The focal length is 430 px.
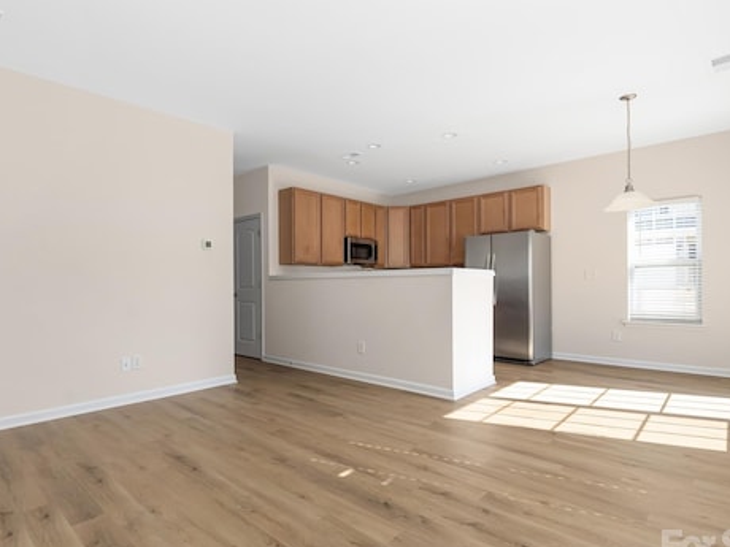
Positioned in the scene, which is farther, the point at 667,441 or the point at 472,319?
the point at 472,319

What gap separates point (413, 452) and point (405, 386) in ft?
5.01

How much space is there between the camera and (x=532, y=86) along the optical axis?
12.1 ft

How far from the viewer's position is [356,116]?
4.16 meters

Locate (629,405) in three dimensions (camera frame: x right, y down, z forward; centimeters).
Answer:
(218, 111, 382)

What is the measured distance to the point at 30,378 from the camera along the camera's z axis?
9.54 ft

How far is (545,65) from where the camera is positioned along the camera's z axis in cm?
335

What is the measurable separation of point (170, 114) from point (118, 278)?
5.28ft

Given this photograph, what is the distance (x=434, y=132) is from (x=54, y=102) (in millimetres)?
3512

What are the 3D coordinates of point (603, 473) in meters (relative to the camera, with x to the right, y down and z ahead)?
(1.27, 1.09, 2.44)

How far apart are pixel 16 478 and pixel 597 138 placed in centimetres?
597

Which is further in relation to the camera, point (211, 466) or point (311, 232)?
point (311, 232)

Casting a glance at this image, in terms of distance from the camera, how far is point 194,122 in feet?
13.3

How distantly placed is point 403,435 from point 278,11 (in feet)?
9.13

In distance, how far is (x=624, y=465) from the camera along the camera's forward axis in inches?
101

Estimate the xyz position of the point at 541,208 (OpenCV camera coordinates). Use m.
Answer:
(2.29, -0.85, 5.98)

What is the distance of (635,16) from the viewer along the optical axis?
278 centimetres

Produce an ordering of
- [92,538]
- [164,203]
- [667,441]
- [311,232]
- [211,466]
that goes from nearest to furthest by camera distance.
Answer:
[92,538] → [211,466] → [667,441] → [164,203] → [311,232]

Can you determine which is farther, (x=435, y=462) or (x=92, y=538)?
(x=435, y=462)

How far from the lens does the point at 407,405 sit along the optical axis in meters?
3.66

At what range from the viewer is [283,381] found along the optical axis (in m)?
4.45

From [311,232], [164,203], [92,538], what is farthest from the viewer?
[311,232]

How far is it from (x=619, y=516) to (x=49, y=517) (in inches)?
99.9
